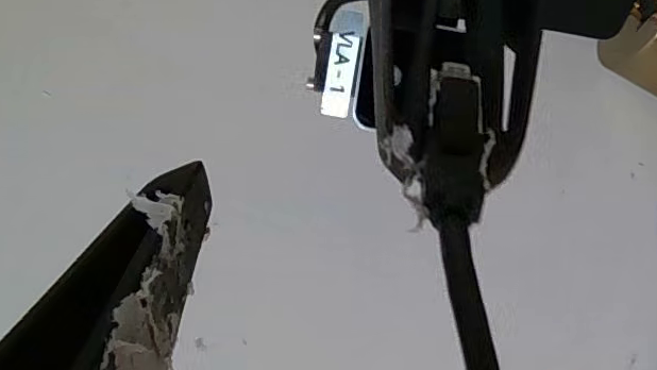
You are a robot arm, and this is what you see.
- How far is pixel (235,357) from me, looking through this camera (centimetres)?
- ~42.3 centimetres
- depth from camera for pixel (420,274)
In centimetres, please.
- ~47.8 centimetres
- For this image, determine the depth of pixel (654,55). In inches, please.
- ~22.7 inches
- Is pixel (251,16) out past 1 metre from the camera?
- no
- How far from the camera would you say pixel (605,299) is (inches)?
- ~20.7 inches
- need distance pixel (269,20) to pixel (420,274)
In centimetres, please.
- ~22.4 centimetres
